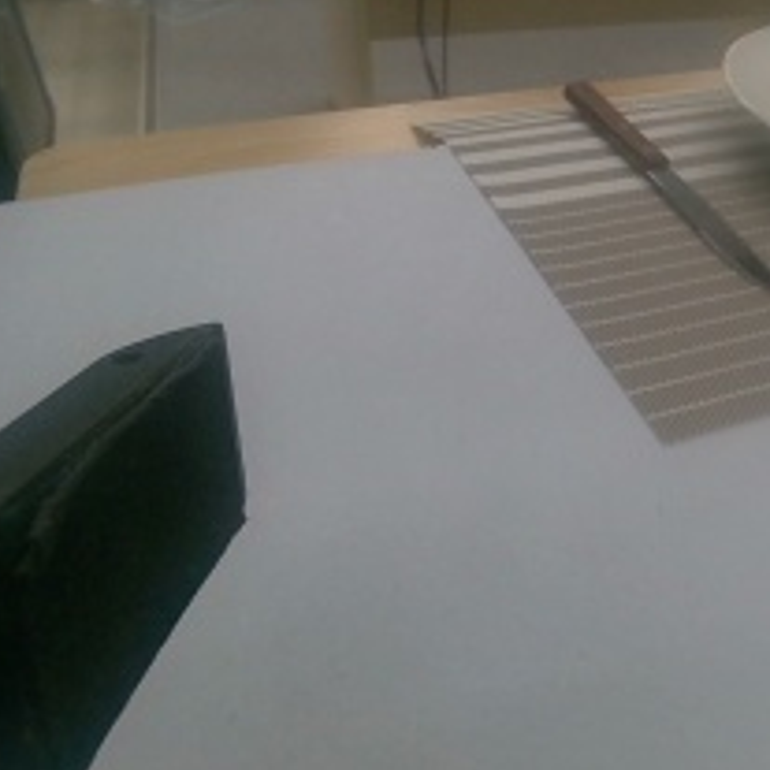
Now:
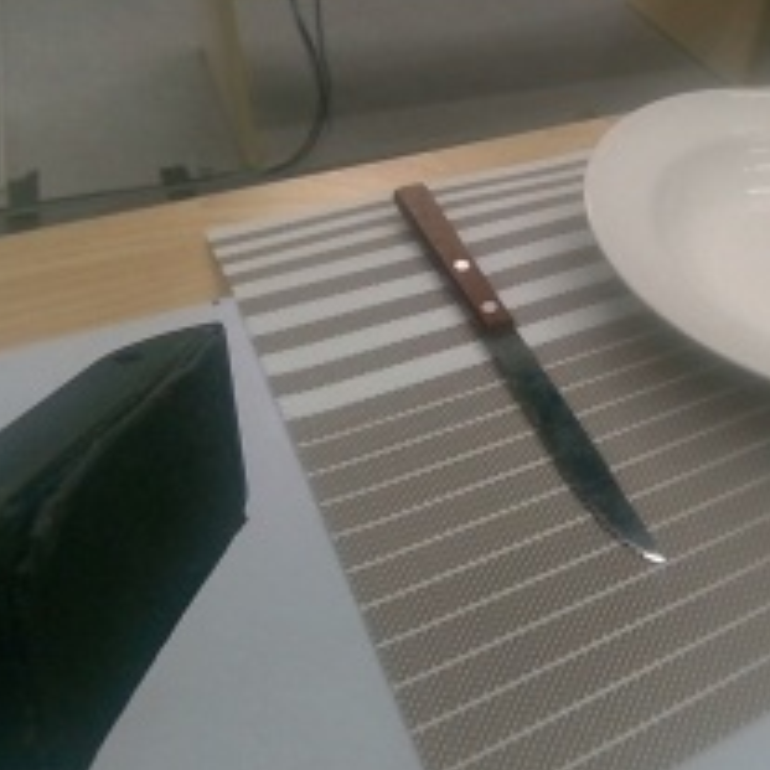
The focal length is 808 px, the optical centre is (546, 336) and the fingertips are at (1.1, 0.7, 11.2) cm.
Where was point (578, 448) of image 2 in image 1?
[723, 231]
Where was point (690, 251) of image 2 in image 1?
out of view
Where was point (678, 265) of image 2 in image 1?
out of view
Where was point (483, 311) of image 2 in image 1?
[645, 154]
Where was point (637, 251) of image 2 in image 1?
[769, 107]
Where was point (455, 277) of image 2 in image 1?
[620, 135]
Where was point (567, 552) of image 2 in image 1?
[722, 289]
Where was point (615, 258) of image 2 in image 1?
[752, 106]
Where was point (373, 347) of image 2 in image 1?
[559, 175]
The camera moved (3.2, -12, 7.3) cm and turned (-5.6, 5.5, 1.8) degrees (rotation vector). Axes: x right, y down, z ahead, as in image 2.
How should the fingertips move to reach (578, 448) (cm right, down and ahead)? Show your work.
Match in image 1: (723, 231)
Lens distortion: small
With the camera's turn undone = (723, 231) rotated by (5.6, -5.5, -1.8) degrees = (641, 147)
Parallax in y = 147 - 448 = -301 px
Pixels from centre = 147 - 336 = -189 px
Depth = (focal length × move down - pixels from centre × move ahead) / parallax = (808 × (-12) - (-189) × 7.3) / (-301) = (-9696 - (-1379.7)) / (-301) = -8316.3 / (-301) = 27.6 cm
Right of the camera = (x - centre x) × depth / focal length = (578 - 546) × 27.6 / 808 = 1.1 cm
Down from the camera = (y - centre y) × depth / focal length = (448 - 336) × 27.6 / 808 = 3.8 cm
From the fingertips = (right, down, depth) - fingertips = (1.1, 3.8, 27.6) - (1.1, 0.7, 11.2) = (0.0, 3.1, 16.4) cm
Would closing now pinch that exact spot? no
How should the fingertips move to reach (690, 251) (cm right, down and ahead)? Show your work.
Match in image 1: out of view, so can't triangulate
Depth ≈ 34.8 cm
Right of the camera = (x - centre x) × depth / focal length = (690 - 546) × 34.8 / 808 = 6.2 cm
Down from the camera = (y - centre y) × depth / focal length = (251 - 336) × 34.8 / 808 = -3.7 cm
From the fingertips = (right, down, depth) - fingertips = (6.2, -3.7, 34.8) - (1.1, 0.7, 11.2) = (5.1, -4.4, 23.6) cm
Would closing now pinch that exact spot? no
